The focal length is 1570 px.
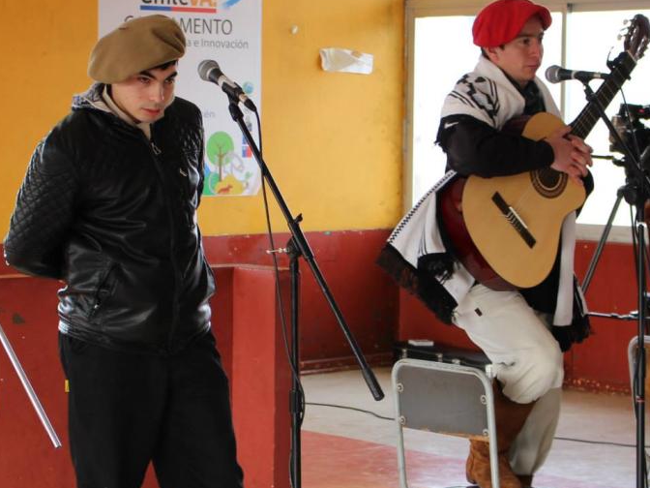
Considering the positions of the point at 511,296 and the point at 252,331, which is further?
the point at 252,331

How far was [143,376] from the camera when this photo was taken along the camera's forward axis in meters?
3.97

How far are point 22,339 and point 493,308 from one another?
5.90 ft

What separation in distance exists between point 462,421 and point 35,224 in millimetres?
1248

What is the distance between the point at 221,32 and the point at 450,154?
4641mm

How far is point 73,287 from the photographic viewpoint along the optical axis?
3974 mm

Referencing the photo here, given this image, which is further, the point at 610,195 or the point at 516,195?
the point at 610,195

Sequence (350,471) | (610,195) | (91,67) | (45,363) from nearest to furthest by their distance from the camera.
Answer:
(91,67), (45,363), (350,471), (610,195)

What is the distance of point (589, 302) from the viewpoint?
28.8 feet

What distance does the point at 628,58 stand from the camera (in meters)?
4.38

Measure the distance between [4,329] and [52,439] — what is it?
262 cm

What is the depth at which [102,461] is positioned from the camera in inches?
156

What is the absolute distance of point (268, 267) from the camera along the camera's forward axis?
5883 mm

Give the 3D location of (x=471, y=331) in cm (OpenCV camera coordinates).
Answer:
(42, 25, 452)

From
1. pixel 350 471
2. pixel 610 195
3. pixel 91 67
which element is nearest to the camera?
pixel 91 67

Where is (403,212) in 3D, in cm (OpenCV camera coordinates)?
(49, -20, 985)

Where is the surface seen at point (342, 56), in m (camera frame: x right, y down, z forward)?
(0.11, -1.12, 9.40)

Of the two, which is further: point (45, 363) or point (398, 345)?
point (398, 345)

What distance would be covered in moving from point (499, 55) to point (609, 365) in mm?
4542

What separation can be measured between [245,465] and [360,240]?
152 inches

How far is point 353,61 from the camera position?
948 centimetres

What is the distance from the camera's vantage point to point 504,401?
4416 mm

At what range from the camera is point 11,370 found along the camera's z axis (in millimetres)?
5360
